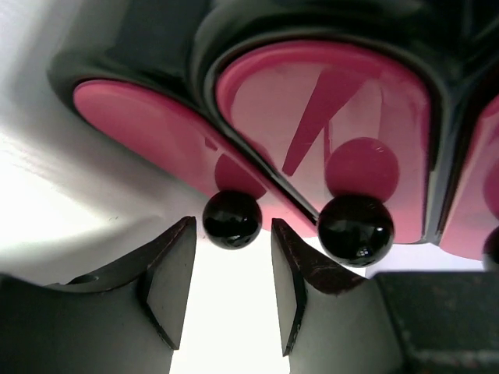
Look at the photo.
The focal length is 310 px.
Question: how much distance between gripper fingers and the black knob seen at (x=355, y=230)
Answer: 5.9 centimeters

